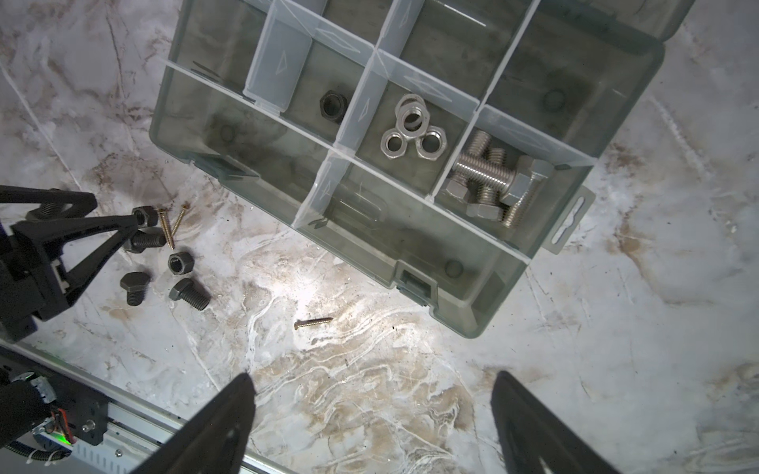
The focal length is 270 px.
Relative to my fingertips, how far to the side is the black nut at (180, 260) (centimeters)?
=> 19.8 cm left
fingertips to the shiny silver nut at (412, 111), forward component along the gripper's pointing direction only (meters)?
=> 0.153 m
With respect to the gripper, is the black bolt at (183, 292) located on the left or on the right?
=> left
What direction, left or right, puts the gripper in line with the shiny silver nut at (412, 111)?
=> right
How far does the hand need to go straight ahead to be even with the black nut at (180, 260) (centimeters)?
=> 17.5 cm
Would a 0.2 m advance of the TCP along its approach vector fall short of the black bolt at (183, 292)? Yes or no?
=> no
